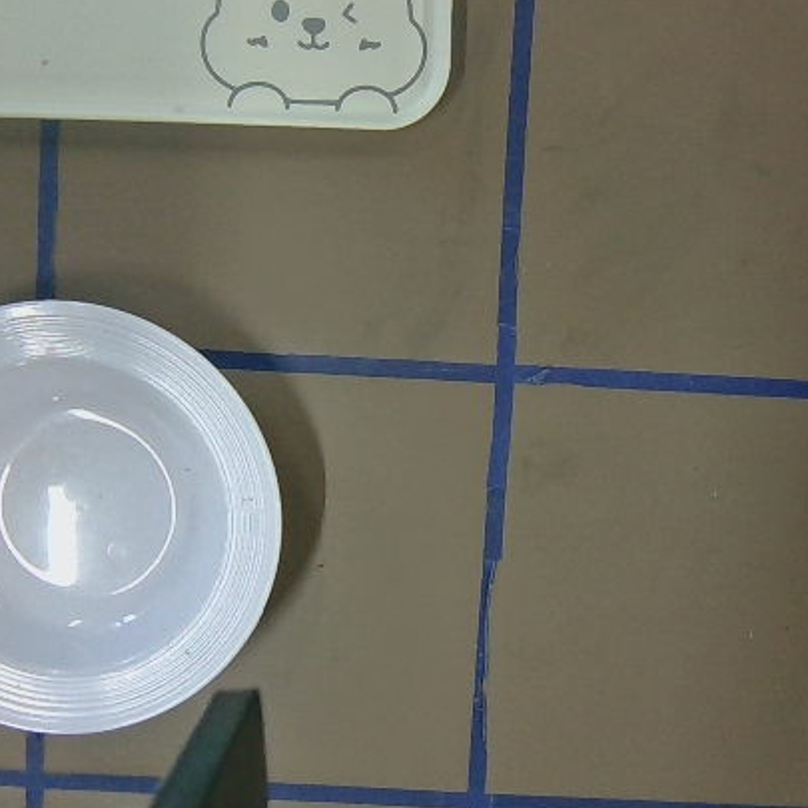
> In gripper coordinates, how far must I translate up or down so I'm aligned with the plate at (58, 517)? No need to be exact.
For the arm to point straight at the plate at (58, 517), its up/down shift in the tool frame is 5 cm down.
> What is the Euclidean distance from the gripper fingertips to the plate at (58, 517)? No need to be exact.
Measured at the fingertips, my distance to the plate at (58, 517) is 41 cm.
